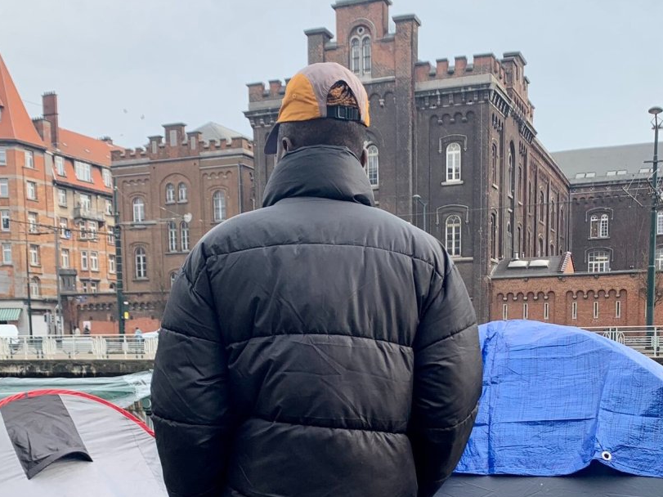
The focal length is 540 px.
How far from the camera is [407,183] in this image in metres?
27.1

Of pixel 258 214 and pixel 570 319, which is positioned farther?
pixel 570 319

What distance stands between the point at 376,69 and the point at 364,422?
27.8 meters

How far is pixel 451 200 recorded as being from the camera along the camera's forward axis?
87.9 feet

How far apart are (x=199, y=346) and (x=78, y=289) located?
153 ft

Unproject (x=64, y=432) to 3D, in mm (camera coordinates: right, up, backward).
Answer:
(-2105, -1446, -4357)

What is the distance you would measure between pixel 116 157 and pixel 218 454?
1486 inches

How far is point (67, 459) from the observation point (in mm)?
4154

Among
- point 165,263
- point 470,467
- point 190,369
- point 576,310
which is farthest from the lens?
point 165,263

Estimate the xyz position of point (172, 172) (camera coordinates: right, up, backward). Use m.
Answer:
(-10.16, 4.87, -34.90)

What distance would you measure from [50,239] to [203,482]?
4465 centimetres

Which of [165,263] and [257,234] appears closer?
[257,234]

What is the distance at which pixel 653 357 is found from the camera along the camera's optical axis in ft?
48.1

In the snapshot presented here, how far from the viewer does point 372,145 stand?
28.1 m

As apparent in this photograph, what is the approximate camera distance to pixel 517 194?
30580mm

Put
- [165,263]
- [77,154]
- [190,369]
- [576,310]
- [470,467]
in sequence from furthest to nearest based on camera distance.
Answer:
[77,154], [165,263], [576,310], [470,467], [190,369]

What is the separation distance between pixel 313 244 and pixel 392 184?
26421 millimetres

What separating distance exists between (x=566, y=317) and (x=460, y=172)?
8.59 metres

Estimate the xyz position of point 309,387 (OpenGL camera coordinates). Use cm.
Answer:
(-5, -34, -134)

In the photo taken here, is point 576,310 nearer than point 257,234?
No

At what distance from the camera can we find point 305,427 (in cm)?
135

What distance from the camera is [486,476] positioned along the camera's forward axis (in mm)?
3558

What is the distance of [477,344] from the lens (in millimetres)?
1545
